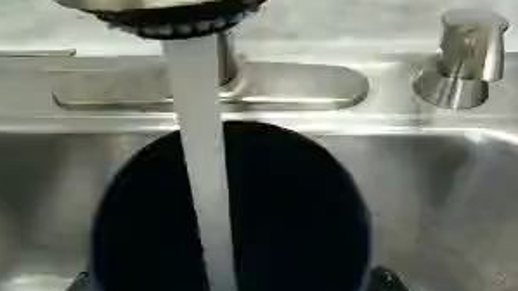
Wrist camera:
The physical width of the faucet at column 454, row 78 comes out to 0.044 m.
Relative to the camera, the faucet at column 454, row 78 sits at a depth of 0.305 m.
